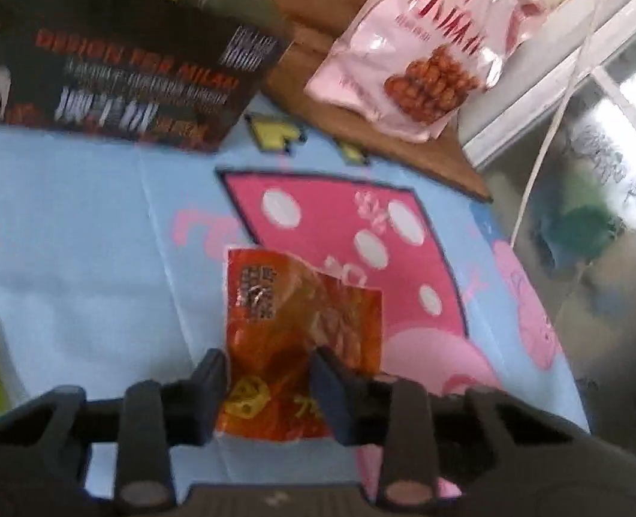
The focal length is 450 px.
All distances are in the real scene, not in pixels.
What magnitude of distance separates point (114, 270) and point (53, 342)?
0.041m

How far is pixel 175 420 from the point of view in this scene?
0.301 feet

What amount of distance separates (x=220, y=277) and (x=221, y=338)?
0.101ft

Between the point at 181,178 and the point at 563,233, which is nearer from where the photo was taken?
the point at 181,178

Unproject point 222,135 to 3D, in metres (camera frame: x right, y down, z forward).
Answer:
(-0.051, -0.068, 0.234)

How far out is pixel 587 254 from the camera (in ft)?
1.871

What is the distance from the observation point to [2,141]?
155mm

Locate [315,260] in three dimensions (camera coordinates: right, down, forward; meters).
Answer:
(-0.002, 0.001, 0.248)

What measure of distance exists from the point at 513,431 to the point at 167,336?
13.0 cm

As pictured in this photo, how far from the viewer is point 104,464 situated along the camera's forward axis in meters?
0.119

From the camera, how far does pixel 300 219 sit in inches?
10.29

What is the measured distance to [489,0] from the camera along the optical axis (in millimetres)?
330

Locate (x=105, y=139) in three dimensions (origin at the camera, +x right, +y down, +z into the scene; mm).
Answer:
(-103, -59, 196)

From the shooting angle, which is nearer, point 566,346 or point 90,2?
point 90,2

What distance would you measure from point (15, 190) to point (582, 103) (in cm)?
68.5

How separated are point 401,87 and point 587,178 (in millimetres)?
366

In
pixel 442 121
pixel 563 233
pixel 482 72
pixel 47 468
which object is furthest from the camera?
pixel 563 233

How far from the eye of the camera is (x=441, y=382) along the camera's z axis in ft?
0.868

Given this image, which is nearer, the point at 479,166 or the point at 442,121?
the point at 442,121

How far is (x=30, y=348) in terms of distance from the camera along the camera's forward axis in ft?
0.411

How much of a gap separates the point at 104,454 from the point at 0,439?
0.207 feet

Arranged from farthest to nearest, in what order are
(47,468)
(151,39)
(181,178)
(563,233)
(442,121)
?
1. (563,233)
2. (442,121)
3. (181,178)
4. (151,39)
5. (47,468)

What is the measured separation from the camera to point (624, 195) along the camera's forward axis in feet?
1.706
